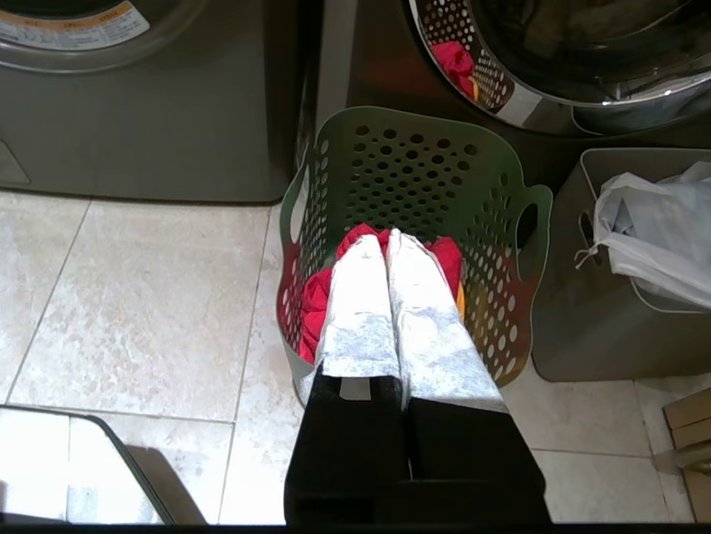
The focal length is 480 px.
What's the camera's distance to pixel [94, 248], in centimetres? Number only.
82.1

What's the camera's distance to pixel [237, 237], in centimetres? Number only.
87.2

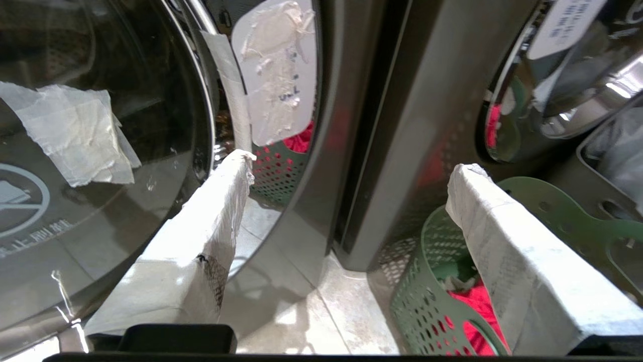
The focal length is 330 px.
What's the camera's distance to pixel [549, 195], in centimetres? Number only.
49.0

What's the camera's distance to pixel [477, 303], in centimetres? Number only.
51.6

